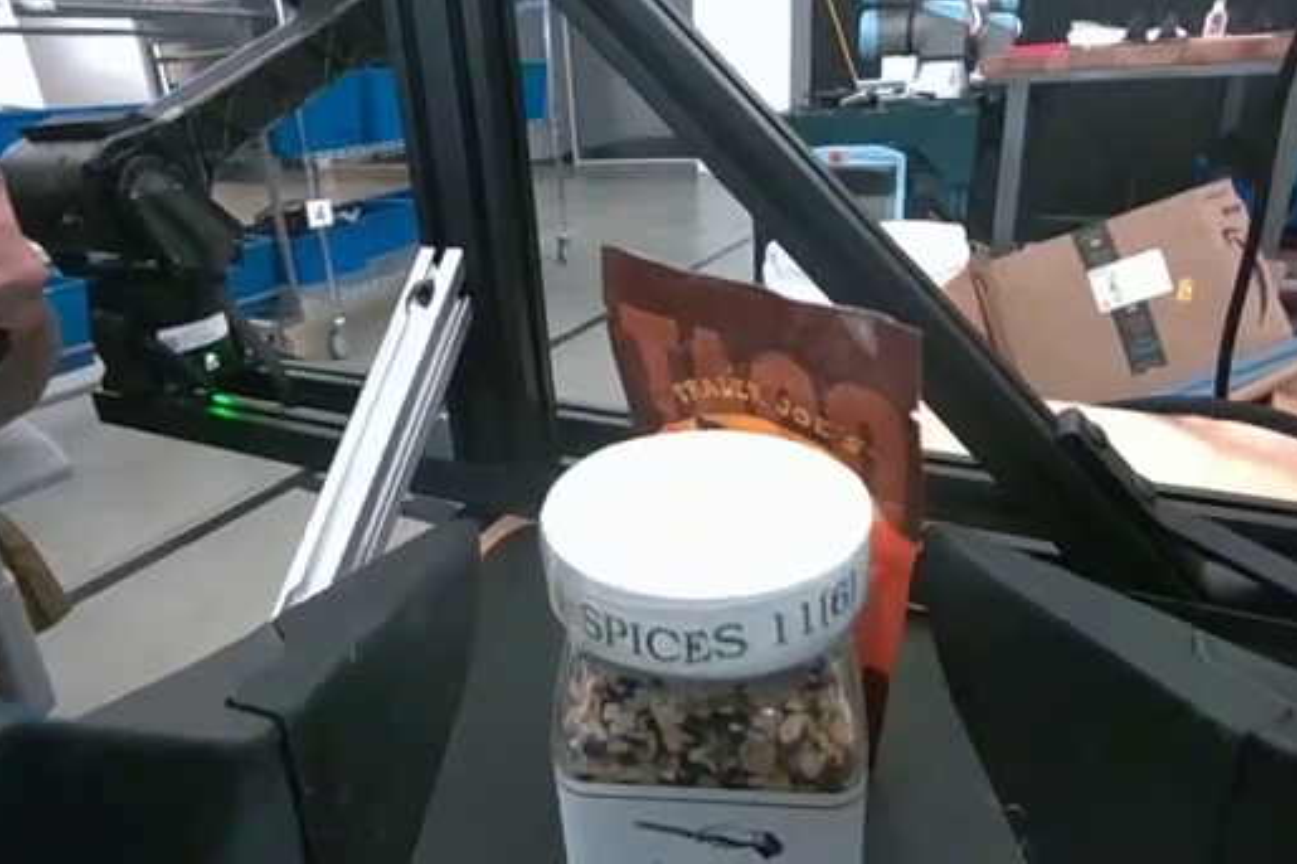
Ranking the objects by how close they appear to the image's bottom edge, closest first, does the white lid rank above the red-orange sachet at (774, 379)? Answer: yes
Would a stick that only spans the distance from the camera to the white lid be long enough to touch the red-orange sachet at (774, 379) from the camera? Answer: no
